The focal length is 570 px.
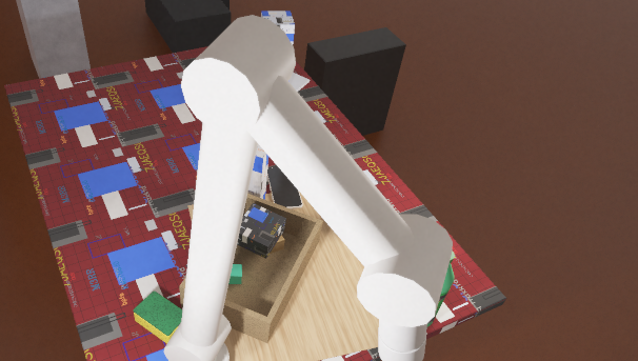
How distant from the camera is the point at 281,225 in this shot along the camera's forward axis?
1.262 meters

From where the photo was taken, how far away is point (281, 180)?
1478mm

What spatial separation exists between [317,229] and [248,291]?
204 millimetres

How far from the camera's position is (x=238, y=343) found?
113.5 cm

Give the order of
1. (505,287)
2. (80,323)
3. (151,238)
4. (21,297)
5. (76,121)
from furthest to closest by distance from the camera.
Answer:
(505,287), (21,297), (76,121), (151,238), (80,323)

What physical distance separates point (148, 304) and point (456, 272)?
2.290ft

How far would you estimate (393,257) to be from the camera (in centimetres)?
61.7

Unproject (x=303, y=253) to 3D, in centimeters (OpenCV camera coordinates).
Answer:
(-3.3, 15.7, 122.9)

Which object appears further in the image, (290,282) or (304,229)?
(304,229)

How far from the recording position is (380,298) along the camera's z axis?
630 mm

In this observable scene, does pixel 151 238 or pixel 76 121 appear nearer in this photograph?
pixel 151 238

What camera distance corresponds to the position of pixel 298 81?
164.4 centimetres

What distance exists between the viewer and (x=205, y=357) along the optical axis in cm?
97.2

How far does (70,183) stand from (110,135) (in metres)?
0.202

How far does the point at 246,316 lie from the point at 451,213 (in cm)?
184.9

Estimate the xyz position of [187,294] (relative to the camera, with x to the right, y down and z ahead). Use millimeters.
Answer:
(-204, 177, 873)

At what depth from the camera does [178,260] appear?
1264 millimetres

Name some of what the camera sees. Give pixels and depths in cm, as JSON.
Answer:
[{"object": "box", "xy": [260, 229], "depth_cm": 124.5}, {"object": "sponge", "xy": [158, 316], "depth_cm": 111.1}, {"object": "phone", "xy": [283, 189], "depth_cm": 145.4}]
